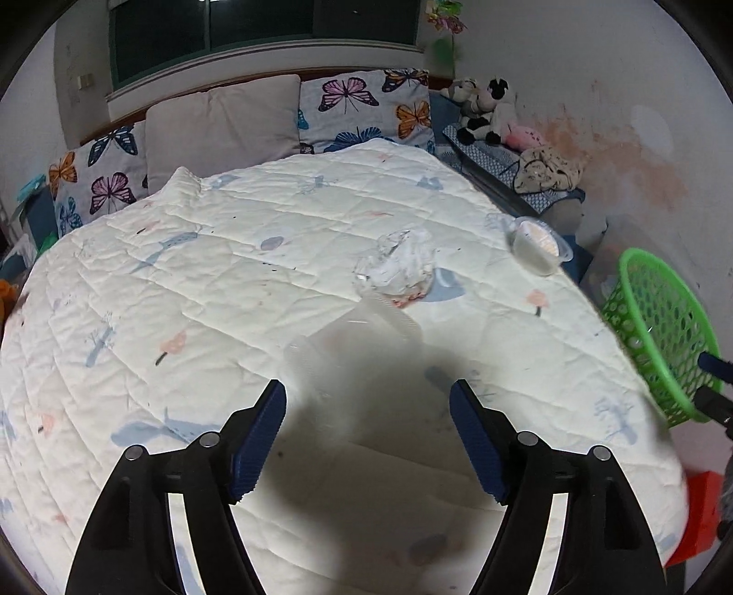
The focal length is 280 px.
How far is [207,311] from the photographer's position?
0.646 feet

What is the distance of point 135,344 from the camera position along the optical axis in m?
0.173

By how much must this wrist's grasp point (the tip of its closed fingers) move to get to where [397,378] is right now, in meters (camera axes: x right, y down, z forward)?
(0.020, 0.007, 0.043)

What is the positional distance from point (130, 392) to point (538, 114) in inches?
57.43

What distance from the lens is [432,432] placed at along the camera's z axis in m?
0.152

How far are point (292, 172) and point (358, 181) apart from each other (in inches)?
3.91

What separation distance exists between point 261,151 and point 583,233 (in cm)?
124.4

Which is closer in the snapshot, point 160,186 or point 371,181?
point 371,181

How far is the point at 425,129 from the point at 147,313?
1.172 m

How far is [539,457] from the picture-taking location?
0.062m

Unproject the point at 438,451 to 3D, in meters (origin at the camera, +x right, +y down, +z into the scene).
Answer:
(0.042, 0.081, 0.145)

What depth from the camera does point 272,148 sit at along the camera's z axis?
2.665ft

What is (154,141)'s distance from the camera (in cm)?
64.7

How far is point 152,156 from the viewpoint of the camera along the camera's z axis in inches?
26.46

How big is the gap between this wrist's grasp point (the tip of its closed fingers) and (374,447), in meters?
0.044

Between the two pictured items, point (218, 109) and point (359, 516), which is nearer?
point (359, 516)

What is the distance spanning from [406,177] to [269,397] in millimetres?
354

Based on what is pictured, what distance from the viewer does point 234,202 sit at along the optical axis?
11.84 inches

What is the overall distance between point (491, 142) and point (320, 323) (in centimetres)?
118.5

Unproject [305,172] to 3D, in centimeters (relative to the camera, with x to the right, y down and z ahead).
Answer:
(-8.5, -19.5, 35.6)

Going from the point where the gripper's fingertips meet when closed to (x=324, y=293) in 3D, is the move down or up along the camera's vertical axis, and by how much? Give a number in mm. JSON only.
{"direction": "up", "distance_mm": 48}

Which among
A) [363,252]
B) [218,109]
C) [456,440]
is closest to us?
[456,440]

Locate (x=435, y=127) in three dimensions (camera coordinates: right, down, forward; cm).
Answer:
(31.9, -84.1, 106.6)

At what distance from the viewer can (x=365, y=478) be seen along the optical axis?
13.4cm

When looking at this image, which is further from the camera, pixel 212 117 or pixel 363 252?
pixel 212 117

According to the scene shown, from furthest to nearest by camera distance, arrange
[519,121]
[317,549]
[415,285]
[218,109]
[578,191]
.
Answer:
1. [519,121]
2. [578,191]
3. [218,109]
4. [415,285]
5. [317,549]

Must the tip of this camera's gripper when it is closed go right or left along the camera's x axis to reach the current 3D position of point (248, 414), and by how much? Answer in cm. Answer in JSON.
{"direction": "left", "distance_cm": 4.0}
